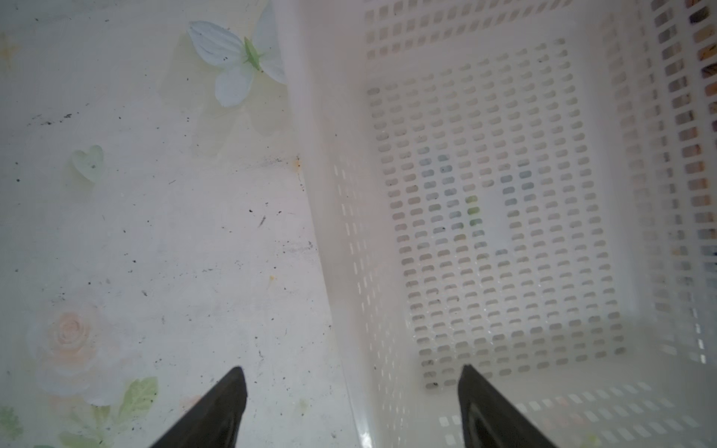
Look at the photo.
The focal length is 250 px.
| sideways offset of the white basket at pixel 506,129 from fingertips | 13.7 cm to the right |
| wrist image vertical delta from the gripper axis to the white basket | 6.7 cm up |
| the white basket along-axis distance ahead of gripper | 17.1 cm |
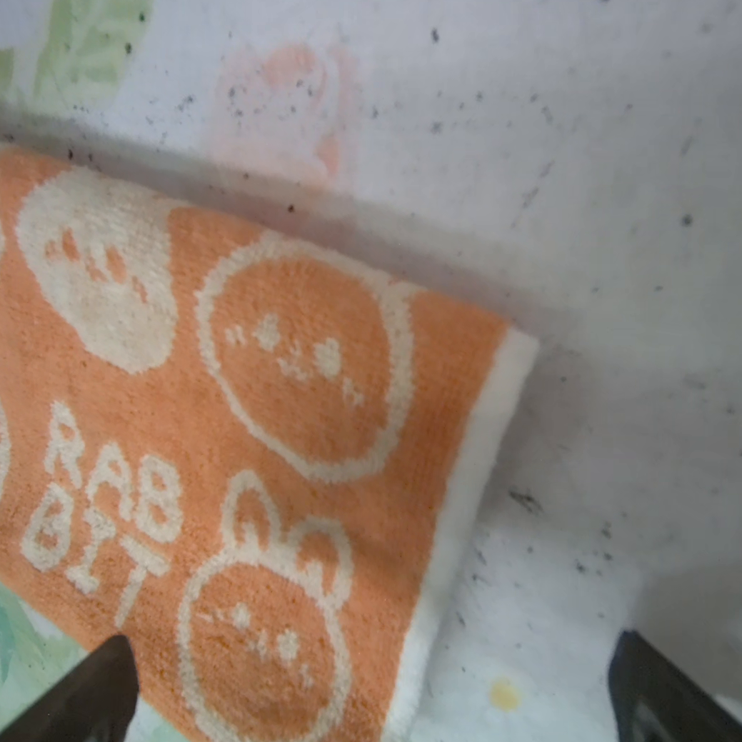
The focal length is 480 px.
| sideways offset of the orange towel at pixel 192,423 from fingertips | 4.3 cm to the left |
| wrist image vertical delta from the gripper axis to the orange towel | 2.7 cm up |
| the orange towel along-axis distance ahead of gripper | 4.0 cm |
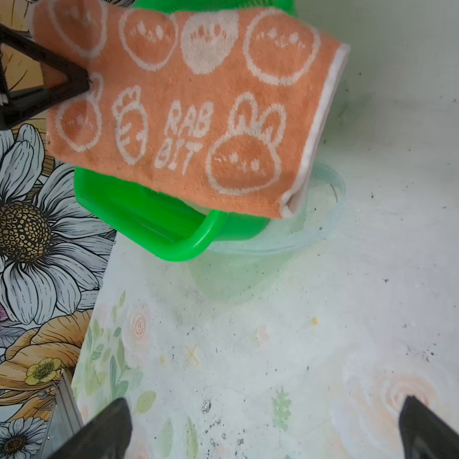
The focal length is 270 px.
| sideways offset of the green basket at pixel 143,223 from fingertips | 12.6 cm to the left |
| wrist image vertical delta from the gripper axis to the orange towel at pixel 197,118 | 8.2 cm up |
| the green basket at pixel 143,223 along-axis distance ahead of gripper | 21.4 cm |
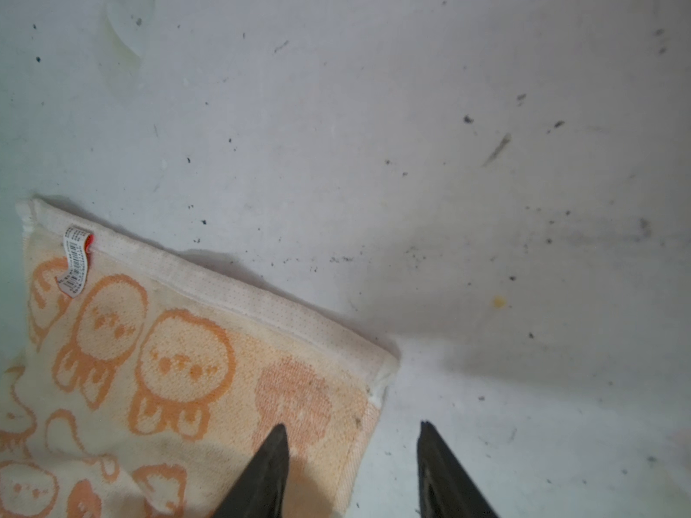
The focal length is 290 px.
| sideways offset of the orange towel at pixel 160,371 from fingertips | 10.2 cm to the left |
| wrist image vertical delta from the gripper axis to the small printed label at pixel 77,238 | 2.6 cm up |
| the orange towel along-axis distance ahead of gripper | 5.7 cm |
